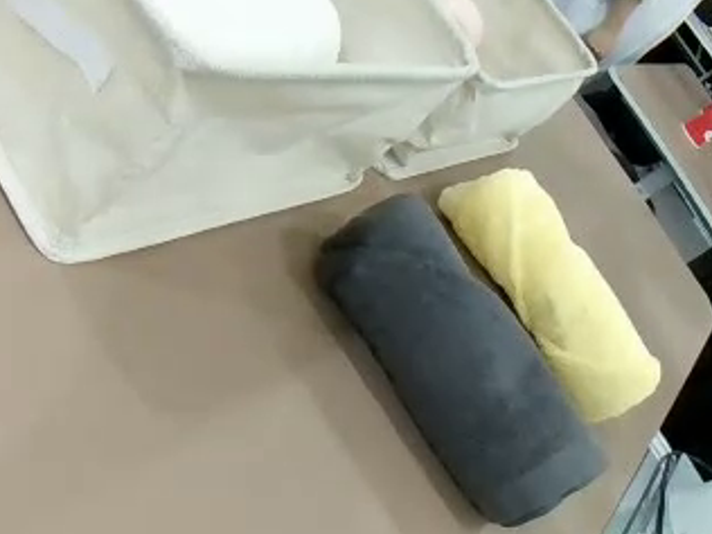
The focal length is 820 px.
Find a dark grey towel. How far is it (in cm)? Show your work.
Pixel: (478, 388)
Edge pixels: (360, 214), (555, 504)
Size in pixels = sqrt((555 - 360)**2 + (504 - 214)**2) = 349 px
Real size ~ 20.5 cm
Depth = focal length * real size / size in pixels = 820 * 20.5 / 349 = 48.2 cm
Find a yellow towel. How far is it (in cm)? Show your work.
Pixel: (503, 212)
Edge pixels: (478, 179), (634, 405)
Size in pixels = sqrt((634 - 478)**2 + (405 - 179)**2) = 275 px
Real size ~ 21.5 cm
Depth = focal length * real size / size in pixels = 820 * 21.5 / 275 = 64.1 cm
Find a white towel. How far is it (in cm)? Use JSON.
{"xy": [233, 21], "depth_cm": 43.9}
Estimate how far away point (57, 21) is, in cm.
32.6
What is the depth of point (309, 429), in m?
0.441
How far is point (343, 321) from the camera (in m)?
0.508
